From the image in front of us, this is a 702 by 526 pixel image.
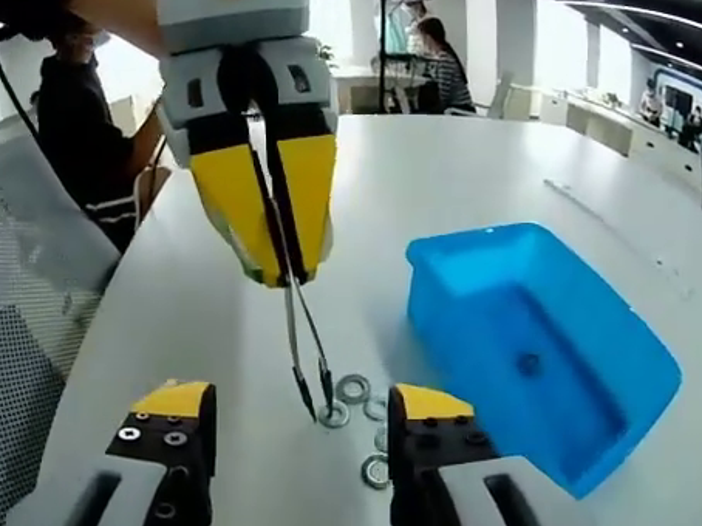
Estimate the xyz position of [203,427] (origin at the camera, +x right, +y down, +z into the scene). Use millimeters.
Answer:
(-41, 49, 79)

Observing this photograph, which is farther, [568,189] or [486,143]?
[486,143]

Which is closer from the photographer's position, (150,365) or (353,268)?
(150,365)

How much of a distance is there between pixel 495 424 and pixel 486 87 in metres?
4.406

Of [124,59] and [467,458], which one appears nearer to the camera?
[467,458]

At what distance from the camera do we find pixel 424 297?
0.185 metres

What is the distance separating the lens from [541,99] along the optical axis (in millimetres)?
2550

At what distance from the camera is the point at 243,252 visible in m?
0.085

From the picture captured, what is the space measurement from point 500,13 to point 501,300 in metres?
4.332

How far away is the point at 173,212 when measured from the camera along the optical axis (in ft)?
1.086

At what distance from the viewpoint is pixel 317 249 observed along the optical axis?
0.296 feet

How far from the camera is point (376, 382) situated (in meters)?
0.175

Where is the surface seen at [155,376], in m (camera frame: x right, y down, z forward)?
(-0.115, 0.072, 0.163)

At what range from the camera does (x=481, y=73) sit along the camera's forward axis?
3474mm

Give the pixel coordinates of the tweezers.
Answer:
(303, 385)

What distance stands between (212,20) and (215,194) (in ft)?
0.318

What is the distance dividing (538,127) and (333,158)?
3.237 feet

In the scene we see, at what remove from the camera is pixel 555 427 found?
0.141m
